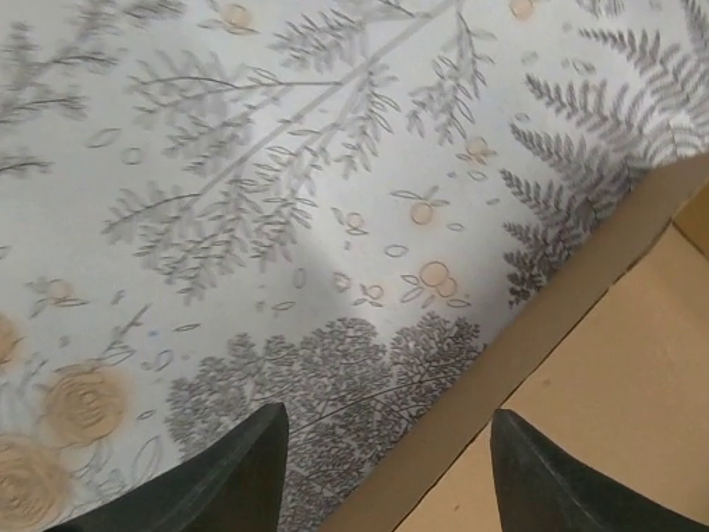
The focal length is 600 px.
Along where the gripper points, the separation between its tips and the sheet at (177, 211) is 0.095 m.
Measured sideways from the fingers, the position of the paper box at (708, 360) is 0.138 m right.
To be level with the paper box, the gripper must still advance 0.082 m.
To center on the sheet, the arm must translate left.
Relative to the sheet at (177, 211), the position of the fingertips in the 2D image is lower.
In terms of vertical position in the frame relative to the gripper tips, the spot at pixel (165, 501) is further down.
